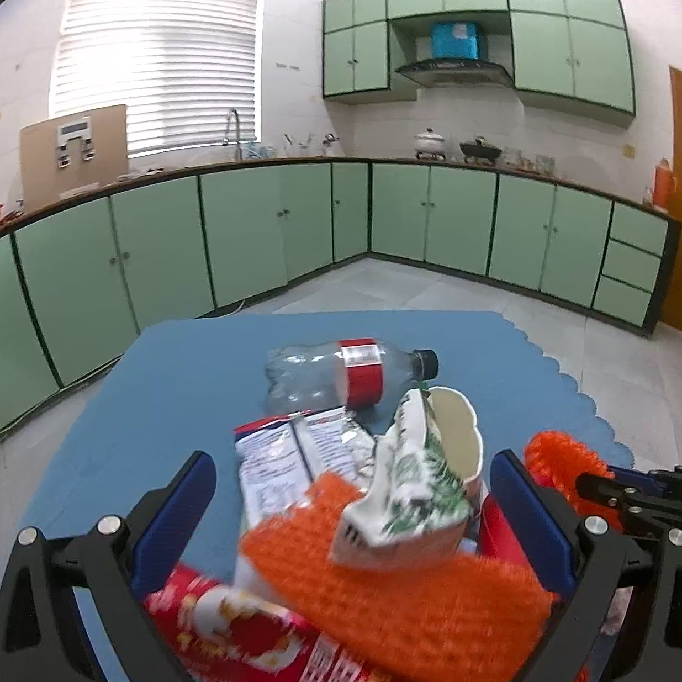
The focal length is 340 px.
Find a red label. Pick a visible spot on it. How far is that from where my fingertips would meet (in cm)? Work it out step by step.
Where the fingertips would meet: pixel (353, 450), depth ≈ 13.1 cm
Red label: pixel (362, 357), depth ≈ 28.1 cm
Forward = object depth − fingertip depth = 28.1 − 13.1 = 15.0 cm
Right of the fingertips ≈ 0.7 cm
Down from the fingertips ≈ -3.9 cm
Straight-line distance = √(forward² + right² + down²) = √(15.0² + 0.7² + (-3.9)²) = 15.5 cm
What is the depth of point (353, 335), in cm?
42.8
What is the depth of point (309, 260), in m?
2.026
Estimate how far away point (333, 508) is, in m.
0.147
